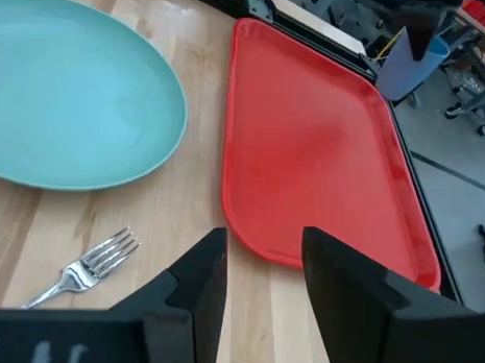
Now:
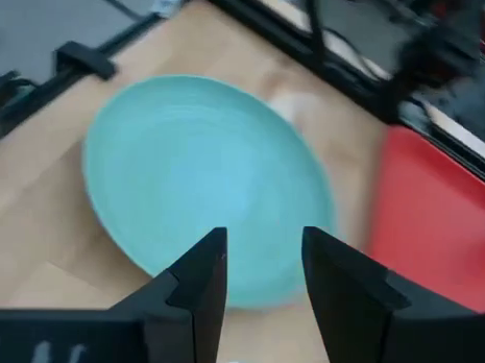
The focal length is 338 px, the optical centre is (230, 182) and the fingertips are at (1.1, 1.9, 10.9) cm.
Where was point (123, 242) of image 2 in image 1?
out of view
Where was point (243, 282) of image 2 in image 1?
[113, 164]
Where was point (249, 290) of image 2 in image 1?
[121, 169]
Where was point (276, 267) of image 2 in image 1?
[140, 145]
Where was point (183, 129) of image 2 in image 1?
[18, 47]
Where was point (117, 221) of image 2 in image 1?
out of view
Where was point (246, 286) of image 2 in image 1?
[117, 166]
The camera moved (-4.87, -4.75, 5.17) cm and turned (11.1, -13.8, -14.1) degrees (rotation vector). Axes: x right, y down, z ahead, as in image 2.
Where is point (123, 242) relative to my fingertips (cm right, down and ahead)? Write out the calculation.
Same point in image 1: out of view, so can't triangulate
Depth ~ 23.9 cm
Right of the camera = (x - centre x) * depth / focal length = (123 - 230) * 23.9 / 338 = -7.6 cm
Down from the camera = (y - centre y) * depth / focal length = (242 - 182) * 23.9 / 338 = 4.2 cm
From the fingertips = (right, down, depth) - fingertips = (-7.6, 4.2, 23.9) - (1.1, 1.9, 10.9) = (-8.7, 2.3, 13.0) cm
Between the fingers? no
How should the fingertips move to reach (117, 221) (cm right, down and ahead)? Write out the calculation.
Same point in image 1: out of view, so can't triangulate
Depth ~ 25.6 cm
Right of the camera = (x - centre x) * depth / focal length = (117 - 230) * 25.6 / 338 = -8.6 cm
Down from the camera = (y - centre y) * depth / focal length = (221 - 182) * 25.6 / 338 = 3.0 cm
From the fingertips = (right, down, depth) - fingertips = (-8.6, 3.0, 25.6) - (1.1, 1.9, 10.9) = (-9.7, 1.1, 14.7) cm
Between the fingers? no
